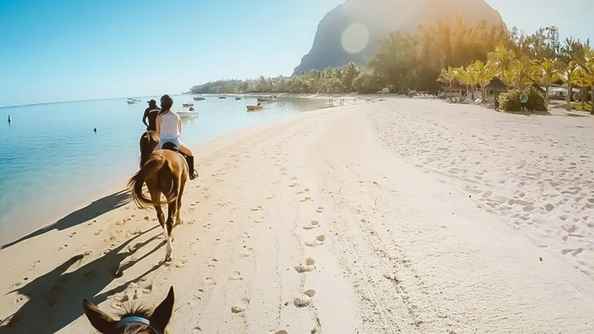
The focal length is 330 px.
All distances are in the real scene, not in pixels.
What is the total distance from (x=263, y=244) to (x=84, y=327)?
239cm

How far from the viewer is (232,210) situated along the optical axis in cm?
664

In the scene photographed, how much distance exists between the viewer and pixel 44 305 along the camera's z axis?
3.92 meters

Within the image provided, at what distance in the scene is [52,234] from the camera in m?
6.60

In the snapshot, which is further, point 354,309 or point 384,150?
point 384,150

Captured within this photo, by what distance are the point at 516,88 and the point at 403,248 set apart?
3809 centimetres

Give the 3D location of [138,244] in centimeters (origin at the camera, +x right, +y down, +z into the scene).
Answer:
(-265, 129, 539)

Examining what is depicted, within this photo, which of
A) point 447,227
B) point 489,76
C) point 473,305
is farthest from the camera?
point 489,76

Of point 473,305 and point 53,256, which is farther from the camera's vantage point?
point 53,256

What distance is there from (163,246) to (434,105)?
32300mm

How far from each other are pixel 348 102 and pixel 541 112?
3931cm

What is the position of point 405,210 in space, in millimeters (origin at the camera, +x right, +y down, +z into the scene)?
(1901, 764, 5736)

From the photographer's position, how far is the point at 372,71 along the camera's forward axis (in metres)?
76.5

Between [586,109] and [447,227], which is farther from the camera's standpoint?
[586,109]

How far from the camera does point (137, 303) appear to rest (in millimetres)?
3806

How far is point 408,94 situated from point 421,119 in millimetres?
45340

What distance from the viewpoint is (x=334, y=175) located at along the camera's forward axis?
855 centimetres

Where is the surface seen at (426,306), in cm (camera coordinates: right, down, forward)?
(129, 140, 327)

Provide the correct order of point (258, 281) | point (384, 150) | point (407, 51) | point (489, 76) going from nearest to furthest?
1. point (258, 281)
2. point (384, 150)
3. point (489, 76)
4. point (407, 51)

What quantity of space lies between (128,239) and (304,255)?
326cm

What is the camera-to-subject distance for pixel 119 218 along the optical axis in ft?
22.3

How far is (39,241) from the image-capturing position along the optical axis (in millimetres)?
6264

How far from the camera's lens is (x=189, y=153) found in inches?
277
